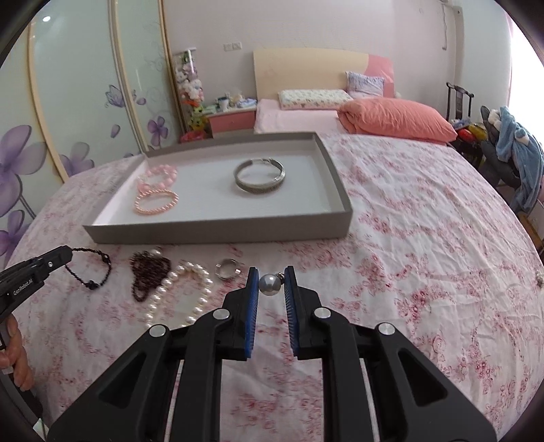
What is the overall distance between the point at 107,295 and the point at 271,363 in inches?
7.08

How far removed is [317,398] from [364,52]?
100.04 inches

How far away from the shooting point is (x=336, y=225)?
0.185 meters

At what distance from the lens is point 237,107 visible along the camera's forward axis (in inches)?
69.64

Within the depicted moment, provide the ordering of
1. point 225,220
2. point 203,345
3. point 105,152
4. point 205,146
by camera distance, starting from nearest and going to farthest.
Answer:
point 203,345 < point 225,220 < point 205,146 < point 105,152

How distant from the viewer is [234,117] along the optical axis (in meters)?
1.765

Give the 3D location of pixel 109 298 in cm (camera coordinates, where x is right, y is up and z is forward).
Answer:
(-16.8, -8.1, 15.8)

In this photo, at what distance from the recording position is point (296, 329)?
73mm

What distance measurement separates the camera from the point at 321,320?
7.2 cm

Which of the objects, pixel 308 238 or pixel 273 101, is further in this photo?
pixel 273 101

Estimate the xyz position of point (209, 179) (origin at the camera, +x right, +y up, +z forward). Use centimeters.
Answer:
(-9.0, 6.0, 29.5)

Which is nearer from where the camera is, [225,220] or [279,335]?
[279,335]

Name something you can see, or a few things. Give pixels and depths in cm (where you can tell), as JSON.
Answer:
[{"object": "grey pearl earring", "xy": [269, 282], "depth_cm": 12.1}, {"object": "silver ring", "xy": [227, 269]}]

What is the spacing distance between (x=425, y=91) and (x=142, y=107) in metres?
3.084

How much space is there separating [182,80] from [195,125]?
0.514 meters

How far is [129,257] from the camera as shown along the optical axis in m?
0.198

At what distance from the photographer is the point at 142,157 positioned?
33.6 cm

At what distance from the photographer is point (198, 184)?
290mm
